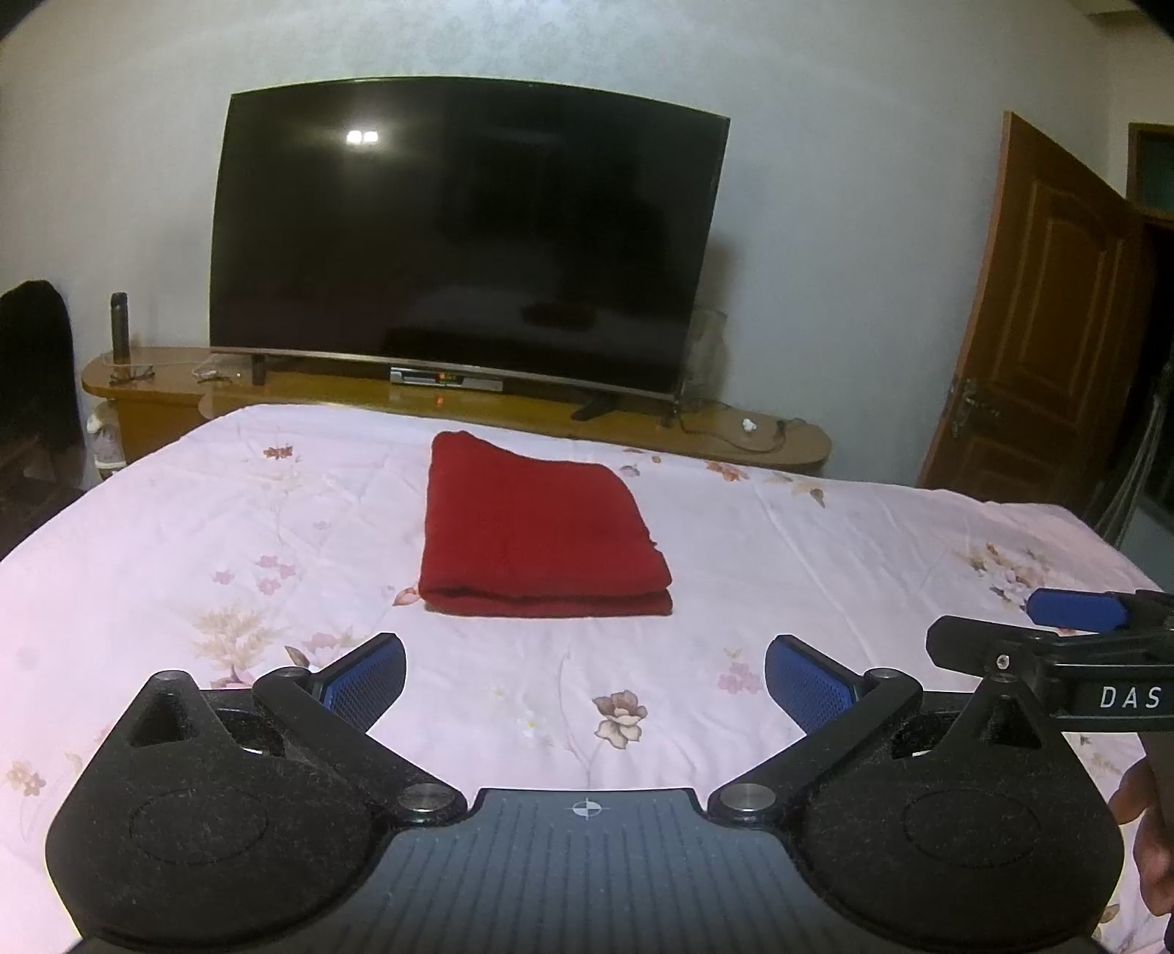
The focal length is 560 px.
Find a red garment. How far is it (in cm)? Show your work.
Position in the image: (519, 534)
Endpoints: (426, 519), (651, 540)
Apparent size = sqrt((651 - 426)**2 + (540 - 519)**2) = 226 px
Actual size ~ 23.3 cm
Depth = focal length * actual size / apparent size = 560 * 23.3 / 226 = 57.7 cm
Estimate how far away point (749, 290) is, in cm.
141.9
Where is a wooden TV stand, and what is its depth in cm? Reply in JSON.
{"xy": [165, 405], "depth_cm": 106.6}
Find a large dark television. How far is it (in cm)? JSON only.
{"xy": [430, 223], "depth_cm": 106.2}
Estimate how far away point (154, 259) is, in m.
1.17
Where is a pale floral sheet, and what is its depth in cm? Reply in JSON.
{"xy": [266, 541], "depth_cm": 46.3}
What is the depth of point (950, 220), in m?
1.29
